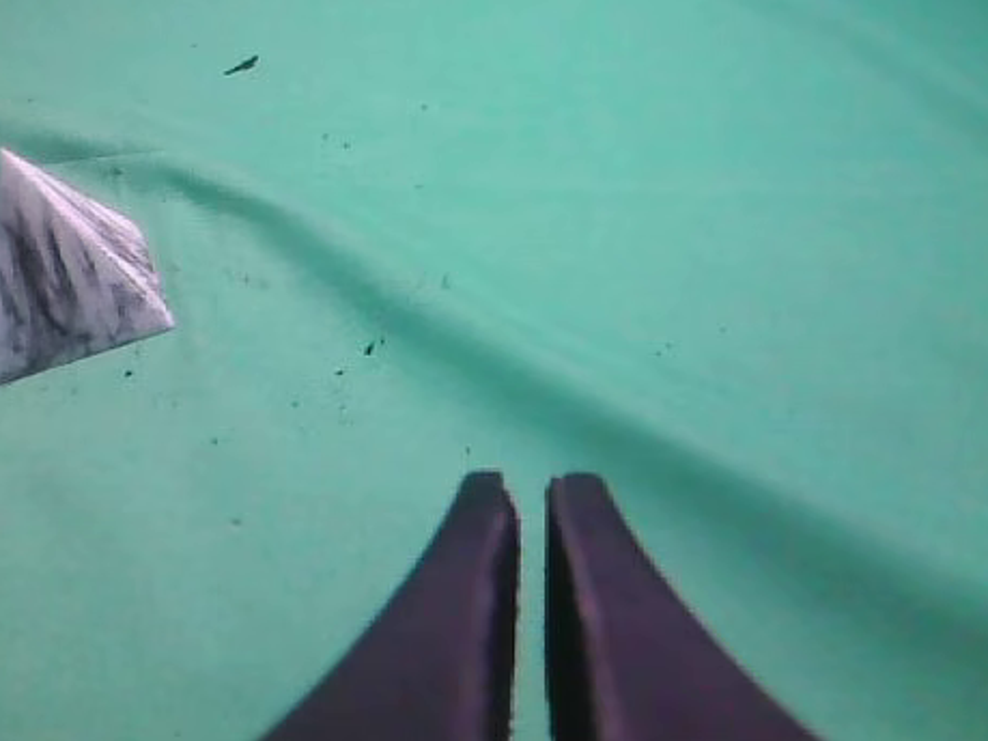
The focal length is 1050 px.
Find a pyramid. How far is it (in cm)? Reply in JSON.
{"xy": [57, 287], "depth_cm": 31.2}
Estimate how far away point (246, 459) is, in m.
0.283
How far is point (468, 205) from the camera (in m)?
0.378
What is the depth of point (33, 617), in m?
0.246
